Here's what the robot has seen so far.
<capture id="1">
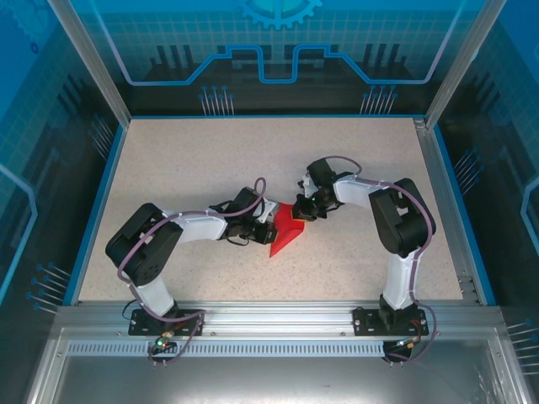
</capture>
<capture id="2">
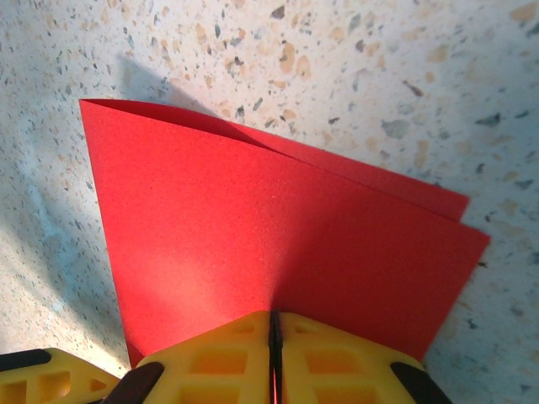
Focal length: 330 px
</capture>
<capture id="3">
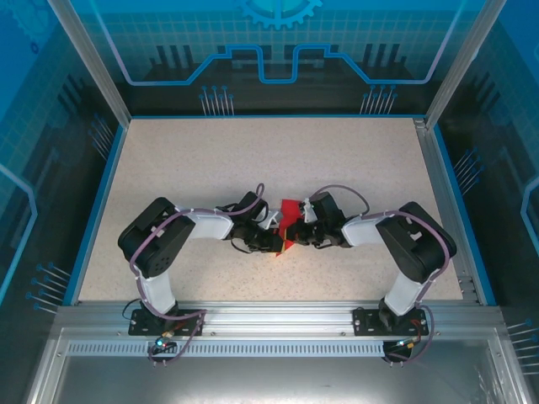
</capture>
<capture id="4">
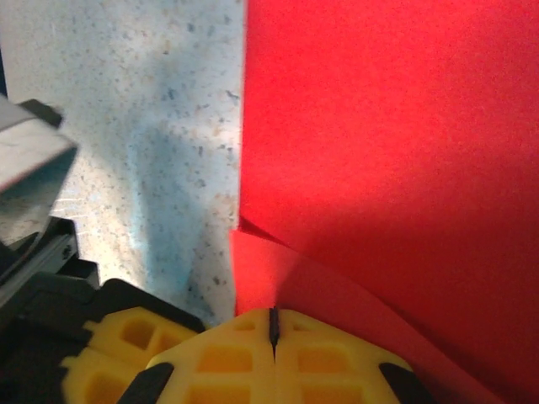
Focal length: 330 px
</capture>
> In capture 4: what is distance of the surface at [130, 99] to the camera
159 mm from the camera.
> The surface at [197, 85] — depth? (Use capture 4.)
That's 115 mm.
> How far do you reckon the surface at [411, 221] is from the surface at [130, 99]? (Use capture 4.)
Just about 145 mm.
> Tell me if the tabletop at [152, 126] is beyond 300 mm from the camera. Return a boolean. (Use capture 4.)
False
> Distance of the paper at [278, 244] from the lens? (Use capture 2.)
It's about 80 mm away.
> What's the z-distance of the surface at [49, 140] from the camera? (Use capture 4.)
Looks like 68 mm.
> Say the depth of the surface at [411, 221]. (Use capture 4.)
That's 65 mm.
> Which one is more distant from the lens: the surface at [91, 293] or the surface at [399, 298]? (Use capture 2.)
The surface at [91, 293] is farther.
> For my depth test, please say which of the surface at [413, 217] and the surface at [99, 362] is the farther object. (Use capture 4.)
The surface at [99, 362] is further away.
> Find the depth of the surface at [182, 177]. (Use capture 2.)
I'd estimate 89 mm.
